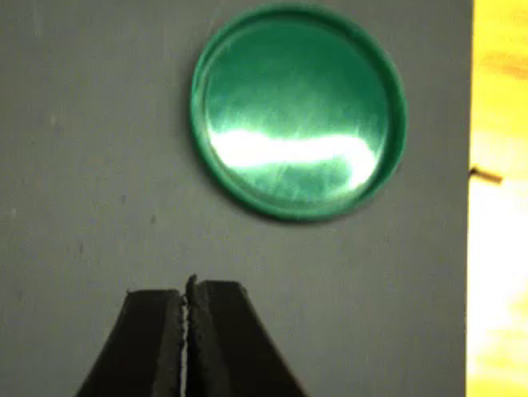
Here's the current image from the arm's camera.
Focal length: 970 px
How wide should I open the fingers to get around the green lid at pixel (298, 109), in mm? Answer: The green lid at pixel (298, 109): about 83 millimetres.
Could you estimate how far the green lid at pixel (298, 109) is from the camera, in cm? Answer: About 37.9 centimetres.
